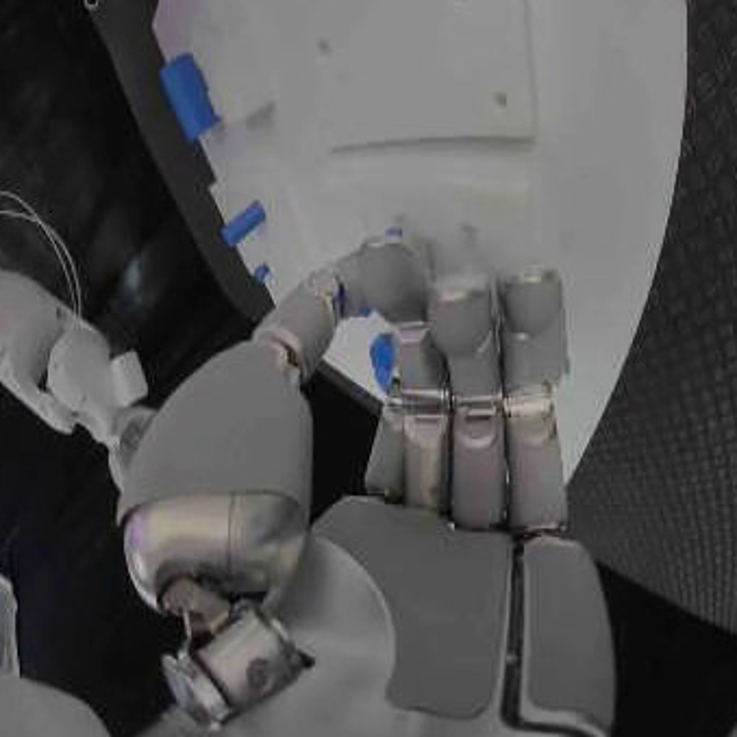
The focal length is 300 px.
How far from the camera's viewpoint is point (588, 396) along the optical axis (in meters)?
0.133

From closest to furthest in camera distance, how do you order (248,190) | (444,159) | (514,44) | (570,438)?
(514,44), (444,159), (570,438), (248,190)

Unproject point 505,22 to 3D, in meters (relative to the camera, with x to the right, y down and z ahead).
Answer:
(0.043, -0.081, 0.059)

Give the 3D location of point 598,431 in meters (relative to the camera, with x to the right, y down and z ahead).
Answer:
(0.136, 0.033, 0.146)

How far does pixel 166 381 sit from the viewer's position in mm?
1179

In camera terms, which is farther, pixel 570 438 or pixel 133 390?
pixel 133 390

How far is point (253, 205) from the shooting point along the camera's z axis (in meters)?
0.217

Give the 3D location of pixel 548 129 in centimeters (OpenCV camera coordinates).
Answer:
(6.2, -6.3, 7.7)

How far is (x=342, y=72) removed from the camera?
106mm

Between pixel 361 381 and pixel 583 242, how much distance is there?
27.0 cm

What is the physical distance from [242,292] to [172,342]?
0.941 m

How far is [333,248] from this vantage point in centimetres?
20.8

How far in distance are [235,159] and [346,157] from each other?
0.489 ft

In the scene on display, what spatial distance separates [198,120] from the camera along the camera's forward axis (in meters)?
0.184

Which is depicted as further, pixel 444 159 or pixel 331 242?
pixel 331 242

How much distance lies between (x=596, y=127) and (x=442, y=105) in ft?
0.180

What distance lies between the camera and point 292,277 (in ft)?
0.882

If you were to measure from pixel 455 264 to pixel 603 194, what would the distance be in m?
0.070

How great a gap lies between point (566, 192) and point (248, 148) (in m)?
0.226

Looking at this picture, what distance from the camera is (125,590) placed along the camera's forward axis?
0.664 m

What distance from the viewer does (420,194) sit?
0.121m

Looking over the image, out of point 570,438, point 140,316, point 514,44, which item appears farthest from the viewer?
point 140,316
